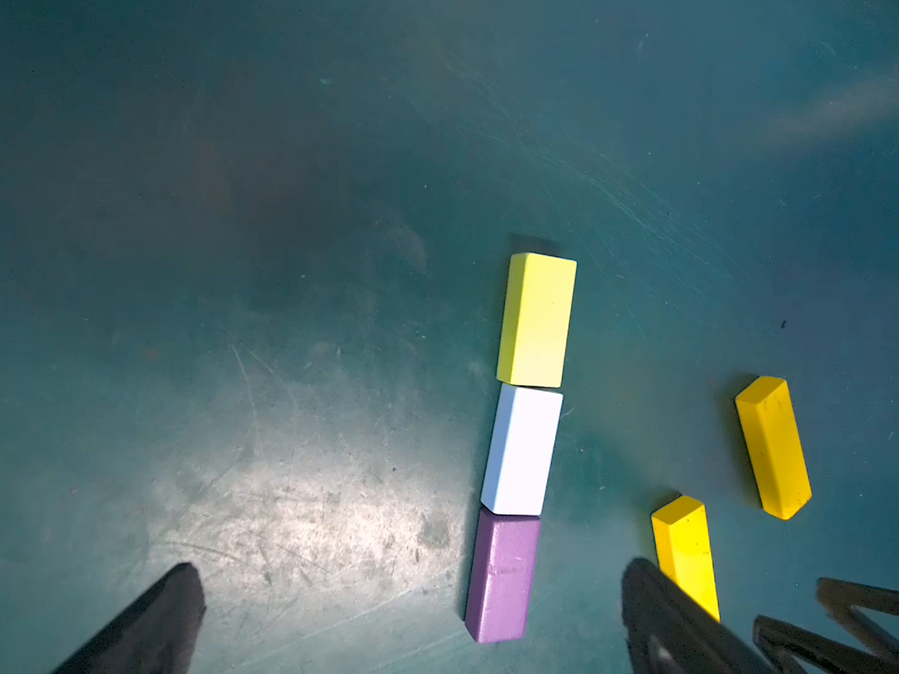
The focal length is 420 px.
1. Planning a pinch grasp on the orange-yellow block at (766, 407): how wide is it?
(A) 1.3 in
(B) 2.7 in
A
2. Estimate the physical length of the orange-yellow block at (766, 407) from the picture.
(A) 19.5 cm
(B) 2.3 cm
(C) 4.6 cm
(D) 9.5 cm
D
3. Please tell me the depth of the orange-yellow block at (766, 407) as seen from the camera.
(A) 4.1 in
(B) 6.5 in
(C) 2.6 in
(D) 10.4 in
D
